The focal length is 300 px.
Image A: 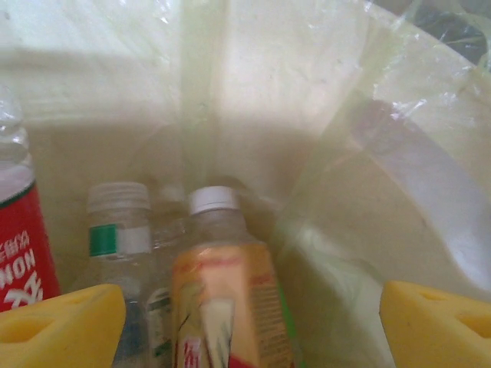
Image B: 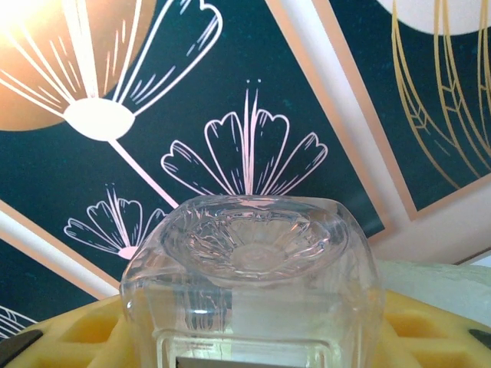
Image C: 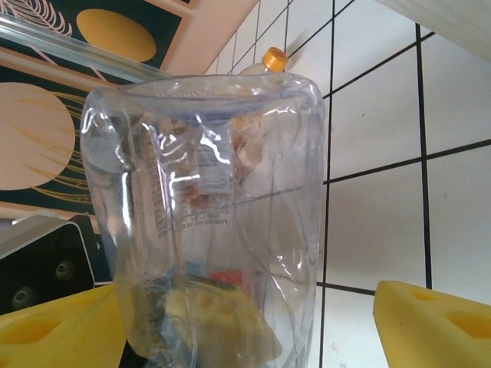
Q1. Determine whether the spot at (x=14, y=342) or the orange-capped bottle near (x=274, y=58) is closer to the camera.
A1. the spot at (x=14, y=342)

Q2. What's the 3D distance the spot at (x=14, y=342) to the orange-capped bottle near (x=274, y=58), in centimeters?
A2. 38.3 centimetres

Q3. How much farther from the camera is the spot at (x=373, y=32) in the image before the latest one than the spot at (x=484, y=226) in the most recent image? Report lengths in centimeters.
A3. 7.7 centimetres

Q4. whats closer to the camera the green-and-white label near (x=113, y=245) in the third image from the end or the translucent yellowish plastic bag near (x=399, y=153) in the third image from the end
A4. the translucent yellowish plastic bag

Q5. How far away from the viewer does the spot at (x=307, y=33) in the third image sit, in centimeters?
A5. 39.8 centimetres

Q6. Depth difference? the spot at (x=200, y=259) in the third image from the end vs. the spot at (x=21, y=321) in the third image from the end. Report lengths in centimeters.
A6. 9.8 centimetres

